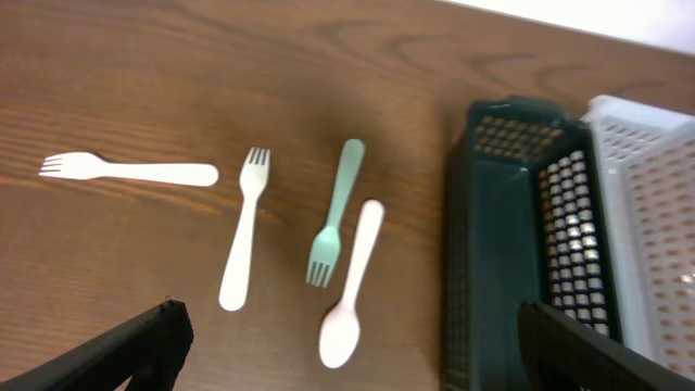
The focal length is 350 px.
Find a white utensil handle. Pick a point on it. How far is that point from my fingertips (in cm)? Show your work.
Where the fingertips would meet: at (346, 320), depth ≈ 9.5 cm
White utensil handle: at (237, 270), depth ≈ 32.0 cm
Forward = object depth - fingertip depth = 32.0 - 9.5 = 22.5 cm
Right of the fingertips ≈ -10.2 cm
Down from the fingertips ≈ 3.4 cm
Distance = √(forward² + right² + down²) = √(22.5² + (-10.2)² + 3.4²) = 24.9 cm
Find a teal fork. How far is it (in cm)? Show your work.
Position in the image: (324, 254)
Edges: (316, 286), (353, 139)
Size in pixels = √((353 - 316)² + (286 - 139)²) = 152 px
Real size ≈ 15.7 cm
Depth = focal length · real size / size in pixels = 350 · 15.7 / 152 = 36.2 cm
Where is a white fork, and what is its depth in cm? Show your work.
Position in the image: (256, 166)
Edges: (231, 309), (259, 149)
Size in pixels = √((259 - 231)² + (309 - 149)²) = 162 px
Real size ≈ 15.9 cm
Depth = focal length · real size / size in pixels = 350 · 15.9 / 162 = 34.4 cm
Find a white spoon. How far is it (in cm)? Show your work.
Position in the image: (339, 338)
Edges: (333, 367), (367, 201)
Size in pixels = √((367 - 333)² + (367 - 201)²) = 169 px
Real size ≈ 15.6 cm
Depth = focal length · real size / size in pixels = 350 · 15.6 / 169 = 32.3 cm
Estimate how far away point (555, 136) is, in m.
0.348
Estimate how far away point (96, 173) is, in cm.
33.2
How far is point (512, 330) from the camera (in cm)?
33.6
